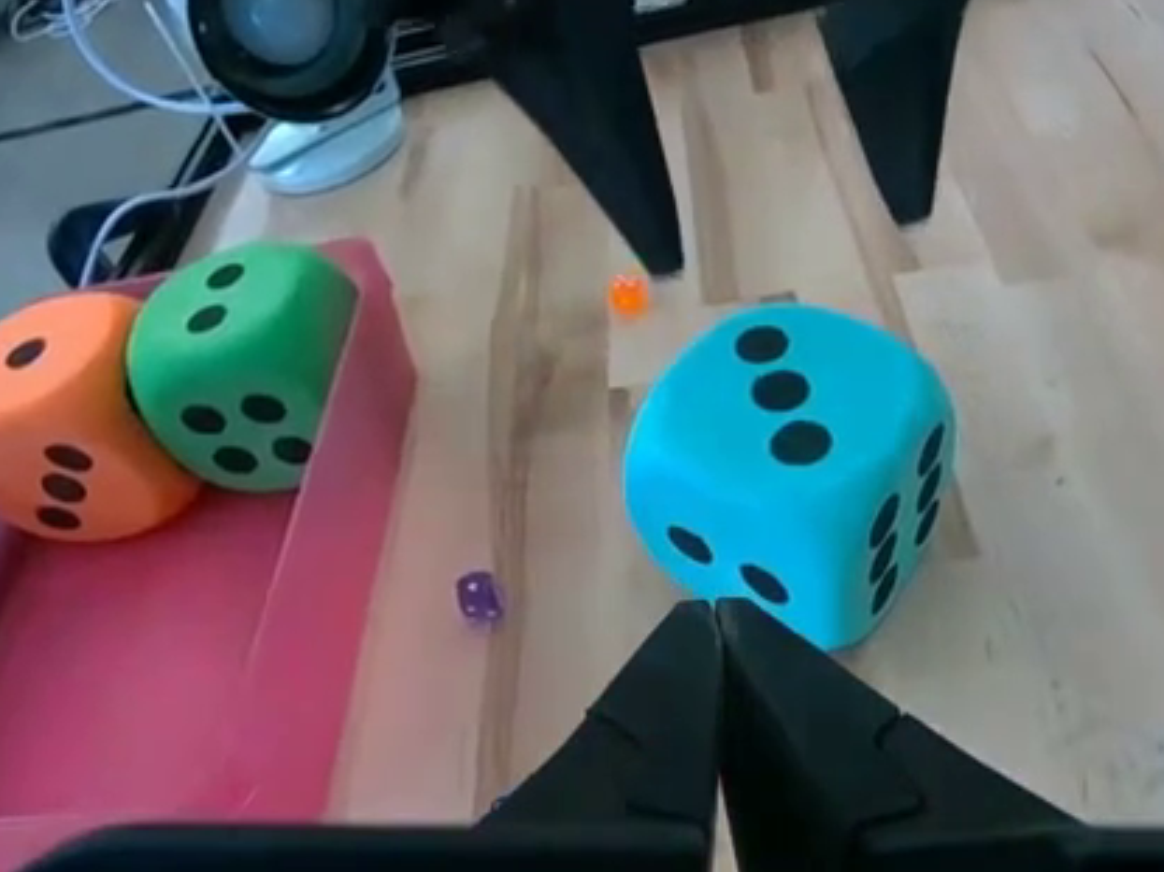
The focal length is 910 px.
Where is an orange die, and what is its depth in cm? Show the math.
Position in the image: (49, 450)
Opposite edges: (17, 315), (91, 539)
Size in pixels = sqrt((91 - 17)^2 + (539 - 315)^2) = 236 px
Actual size: about 9.8 cm
Depth = focal length * actual size / size in pixels = 910 * 9.8 / 236 = 37.8 cm
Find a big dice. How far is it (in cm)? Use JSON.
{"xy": [789, 447], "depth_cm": 25.3}
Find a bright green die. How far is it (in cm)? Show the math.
Position in the image: (242, 326)
Opposite edges: (195, 472), (266, 244)
Size in pixels = sqrt((266 - 195)^2 + (472 - 244)^2) = 239 px
Actual size: about 9.9 cm
Depth = focal length * actual size / size in pixels = 910 * 9.9 / 239 = 37.7 cm
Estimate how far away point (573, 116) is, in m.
0.210
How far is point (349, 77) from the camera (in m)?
0.513
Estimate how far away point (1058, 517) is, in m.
0.312
